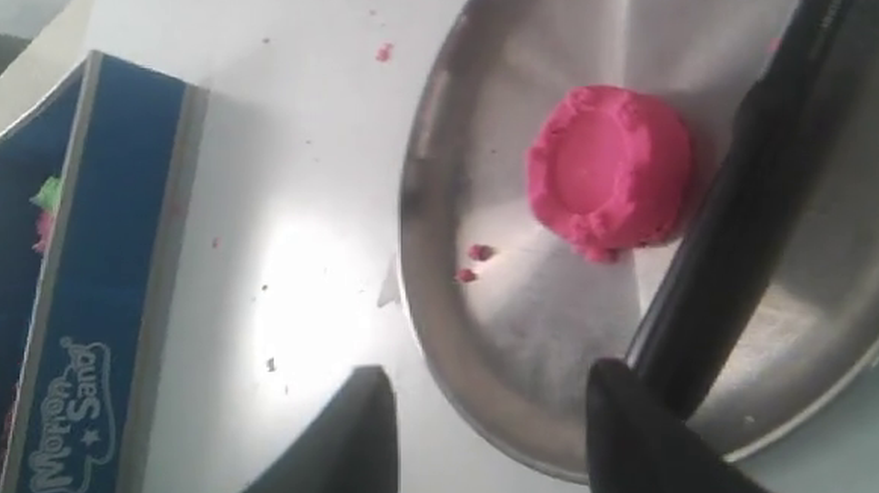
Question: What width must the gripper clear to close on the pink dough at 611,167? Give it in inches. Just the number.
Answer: 2.8

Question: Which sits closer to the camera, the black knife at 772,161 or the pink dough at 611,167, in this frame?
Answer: black knife

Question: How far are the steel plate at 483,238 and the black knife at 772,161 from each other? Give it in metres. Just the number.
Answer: 0.151

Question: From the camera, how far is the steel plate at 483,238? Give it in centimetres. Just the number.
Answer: 36.4

